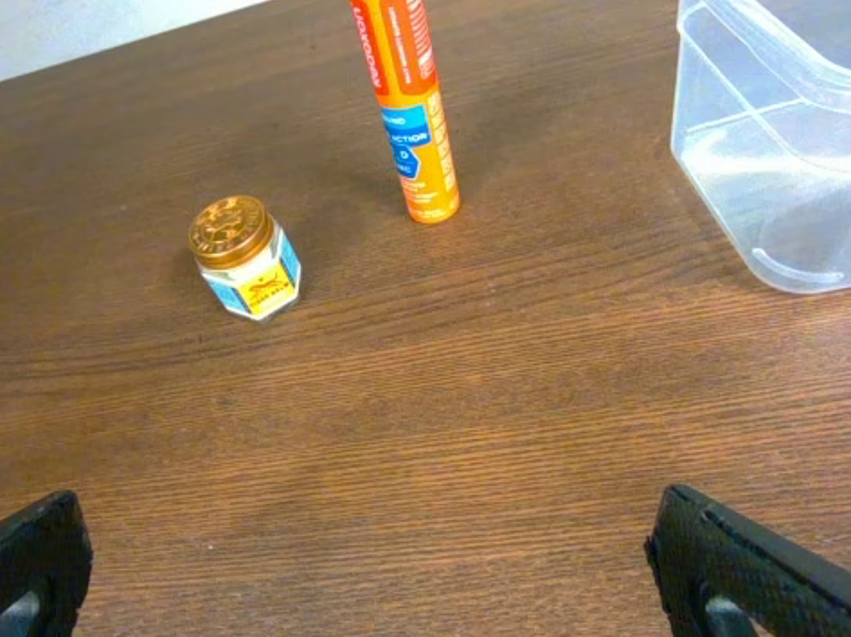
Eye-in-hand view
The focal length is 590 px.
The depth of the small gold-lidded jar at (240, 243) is 26.1 cm.
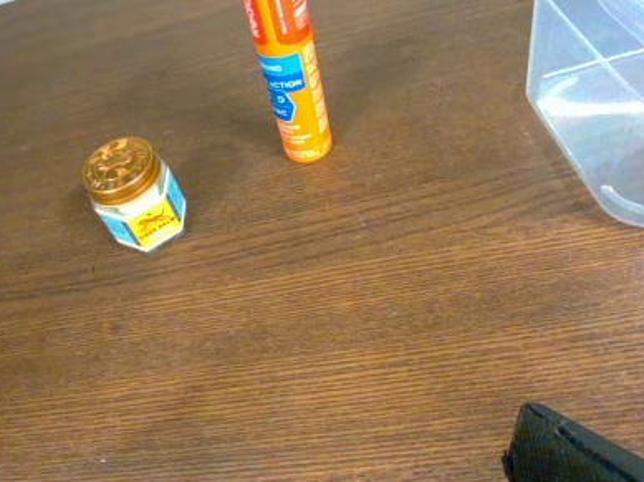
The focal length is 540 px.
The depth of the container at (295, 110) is 27.8 cm.
